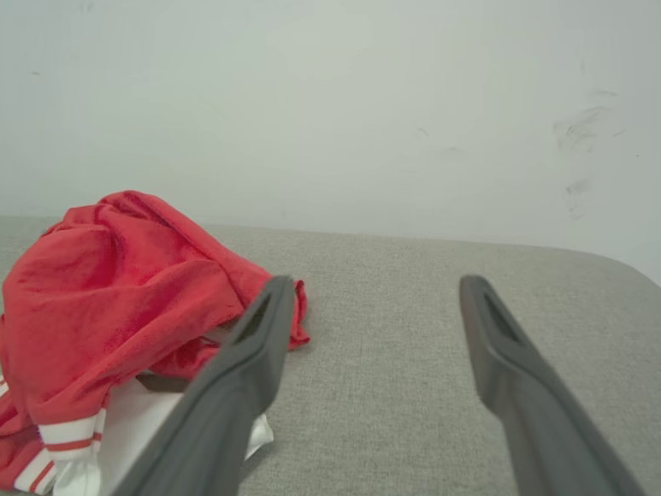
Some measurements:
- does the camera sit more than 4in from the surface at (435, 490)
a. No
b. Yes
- b
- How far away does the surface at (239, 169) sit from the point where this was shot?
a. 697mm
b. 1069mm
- a
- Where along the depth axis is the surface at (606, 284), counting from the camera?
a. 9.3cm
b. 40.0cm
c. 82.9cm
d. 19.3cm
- b
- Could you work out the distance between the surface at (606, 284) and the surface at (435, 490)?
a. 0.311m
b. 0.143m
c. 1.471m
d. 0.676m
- a
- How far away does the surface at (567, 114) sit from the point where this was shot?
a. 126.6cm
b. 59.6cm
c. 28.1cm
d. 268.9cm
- b
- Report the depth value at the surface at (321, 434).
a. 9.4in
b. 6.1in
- a
